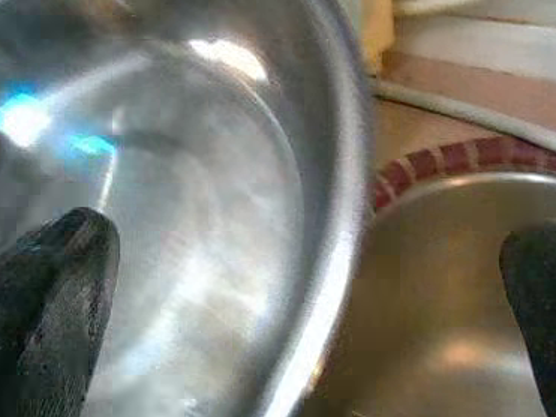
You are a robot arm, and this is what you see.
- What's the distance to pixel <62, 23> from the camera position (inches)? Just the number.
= 6.7
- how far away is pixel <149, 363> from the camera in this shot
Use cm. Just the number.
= 14.0
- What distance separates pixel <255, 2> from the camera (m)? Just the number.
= 0.138
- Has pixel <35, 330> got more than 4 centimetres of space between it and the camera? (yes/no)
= yes
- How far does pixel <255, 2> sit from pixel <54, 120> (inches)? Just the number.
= 3.1
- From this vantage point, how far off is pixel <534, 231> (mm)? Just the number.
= 96
